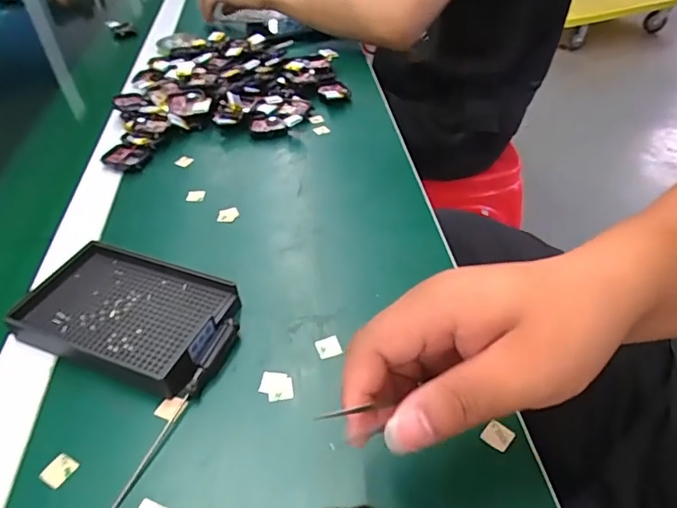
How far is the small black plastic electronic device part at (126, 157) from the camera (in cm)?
52.9
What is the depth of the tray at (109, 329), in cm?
36.0
